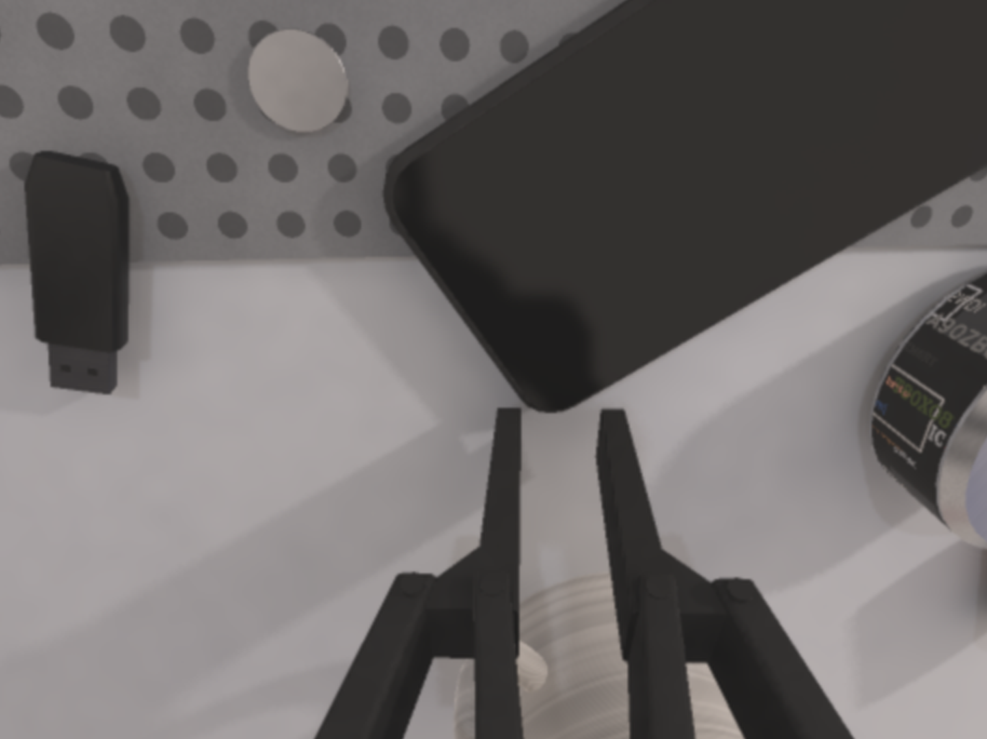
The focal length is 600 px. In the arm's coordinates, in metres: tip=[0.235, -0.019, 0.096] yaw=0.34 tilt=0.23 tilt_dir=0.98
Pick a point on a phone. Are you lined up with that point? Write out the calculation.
Phone: pixel (747, 125)
Spot straight below the gripper: (552, 415)
Gap right in the picture ≈ 0.038 m
Gap up in the picture ≈ 0.078 m
Picture right, in the arm's axes = (cos(yaw), sin(yaw)) = (cos(0.34), sin(0.34)) = (0.943, 0.333)
Picture up, in the arm's axes = (-sin(yaw), cos(yaw)) = (-0.333, 0.943)
Move = gap right × picture right + gap up × picture up = 0.038 × (0.943, 0.333) + 0.078 × (-0.333, 0.943) = (0.010, 0.086) m
Target = tip + move = (0.235, -0.019) + (0.010, 0.086) = (0.245, 0.067) m
Length of the move = √(0.010² + 0.086²) = 0.087 m
Lined up (within 0.02 m)? 0.087 ≥ 0.02, so no
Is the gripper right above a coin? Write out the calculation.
Coin: pixel (297, 80)
Spot straight below the gripper: (552, 415)
Gap right in the picture ≈ -0.055 m
Gap up in the picture ≈ 0.087 m
Picture right, in the arm's axes = (cos(yaw), sin(yaw)) = (cos(0.34), sin(0.34)) = (0.943, 0.333)
Picture up, in the arm's axes = (-sin(yaw), cos(yaw)) = (-0.333, 0.943)
Move = gap right × picture right + gap up × picture up = -0.055 × (0.943, 0.333) + 0.087 × (-0.333, 0.943) = (-0.081, 0.064) m
Target = tip + move = (0.235, -0.019) + (-0.081, 0.064) = (0.154, 0.045) m
Length of the move = √((-0.081)² + 0.064²) = 0.103 m
Lined up (within 0.02 m)? 0.103 ≥ 0.02, so no
